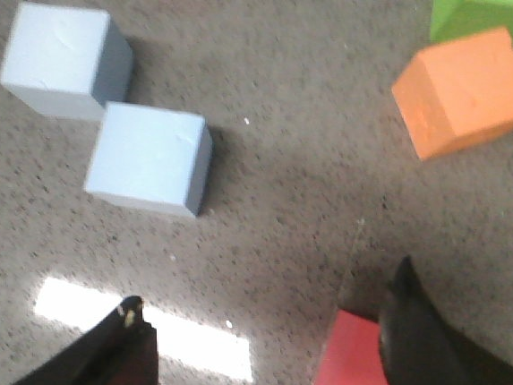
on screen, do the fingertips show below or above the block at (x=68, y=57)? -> Below.
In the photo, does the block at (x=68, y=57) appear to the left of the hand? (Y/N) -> Y.
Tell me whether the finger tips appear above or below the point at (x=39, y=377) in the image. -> Above.
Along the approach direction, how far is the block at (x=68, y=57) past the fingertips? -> Approx. 19.6 centimeters.
